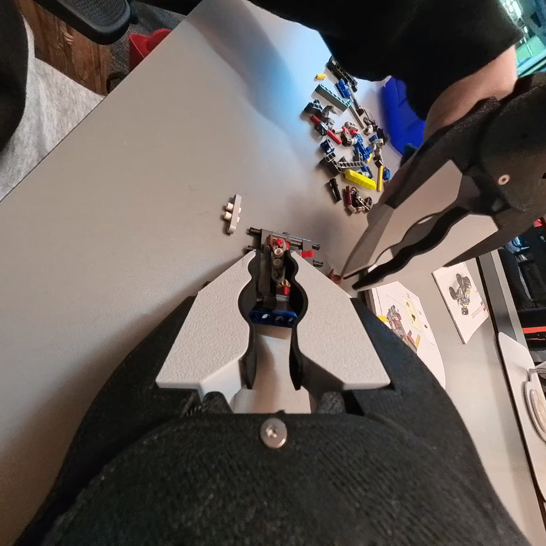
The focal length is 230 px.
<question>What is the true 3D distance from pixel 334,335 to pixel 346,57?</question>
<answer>25.2 cm</answer>
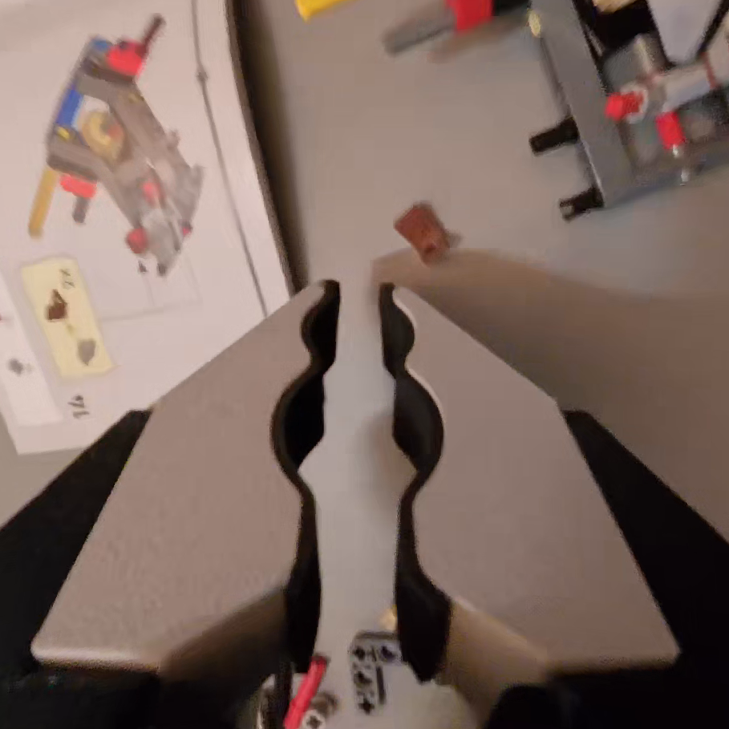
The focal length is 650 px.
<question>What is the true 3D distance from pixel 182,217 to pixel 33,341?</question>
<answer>6.3 cm</answer>
